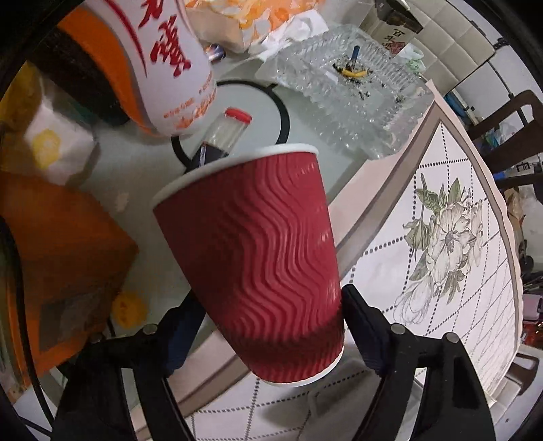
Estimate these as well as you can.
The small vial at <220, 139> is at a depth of 14.6 centimetres.
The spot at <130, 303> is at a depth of 12.7 centimetres.
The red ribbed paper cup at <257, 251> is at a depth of 6.9 centimetres.
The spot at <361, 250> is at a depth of 15.8 centimetres.
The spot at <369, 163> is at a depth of 16.0 centimetres.
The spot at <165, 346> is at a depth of 6.2 centimetres.
